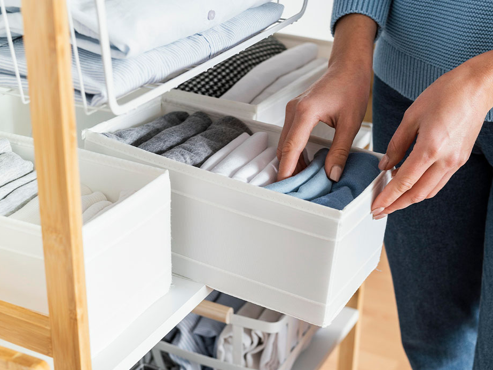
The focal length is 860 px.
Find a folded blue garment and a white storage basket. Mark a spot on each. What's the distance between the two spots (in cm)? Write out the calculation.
Folded blue garment: pixel (351, 180), depth ~ 89.6 cm
White storage basket: pixel (259, 229), depth ~ 85.0 cm
Offset in the image plane ~ 10.8 cm
Depth offset = 89.6 - 85.0 = 4.6 cm
Straight-line distance = sqrt(offset in the image plane**2 + depth offset**2) = sqrt(10.8**2 + 4.6**2) = 11.7 cm
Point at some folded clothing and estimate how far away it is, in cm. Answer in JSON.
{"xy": [233, 69], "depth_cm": 125.0}
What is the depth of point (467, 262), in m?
1.167
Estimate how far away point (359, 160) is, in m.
0.925
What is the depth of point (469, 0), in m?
0.949
